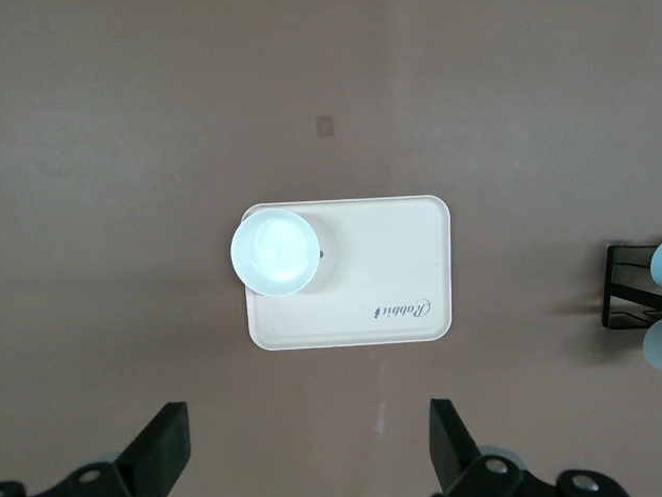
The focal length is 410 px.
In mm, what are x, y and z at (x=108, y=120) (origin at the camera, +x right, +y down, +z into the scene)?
(-315, -181, 581)

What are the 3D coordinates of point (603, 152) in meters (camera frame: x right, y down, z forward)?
(0.406, -0.143, 0.598)

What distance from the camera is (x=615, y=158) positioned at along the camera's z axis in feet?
1.97

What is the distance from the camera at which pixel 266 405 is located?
2.078ft

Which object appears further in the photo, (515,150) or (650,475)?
(650,475)

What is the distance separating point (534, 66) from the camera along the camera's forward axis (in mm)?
583

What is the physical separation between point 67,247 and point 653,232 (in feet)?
2.89

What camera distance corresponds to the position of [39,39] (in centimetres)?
56.7

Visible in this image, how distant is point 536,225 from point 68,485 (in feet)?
2.10

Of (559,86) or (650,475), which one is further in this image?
(650,475)

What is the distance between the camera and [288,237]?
58.5 centimetres

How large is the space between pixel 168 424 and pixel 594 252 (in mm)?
667

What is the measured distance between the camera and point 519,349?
0.63 m

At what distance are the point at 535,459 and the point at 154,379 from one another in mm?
623

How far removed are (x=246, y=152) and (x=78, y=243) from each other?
0.28 meters

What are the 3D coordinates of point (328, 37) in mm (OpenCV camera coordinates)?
(-3, -296, 573)

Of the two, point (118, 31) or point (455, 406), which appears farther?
point (455, 406)

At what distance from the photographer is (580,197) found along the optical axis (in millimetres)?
605

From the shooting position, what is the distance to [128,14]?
1.856 ft

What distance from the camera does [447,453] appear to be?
0.401 feet

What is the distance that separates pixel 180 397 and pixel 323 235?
0.34 metres
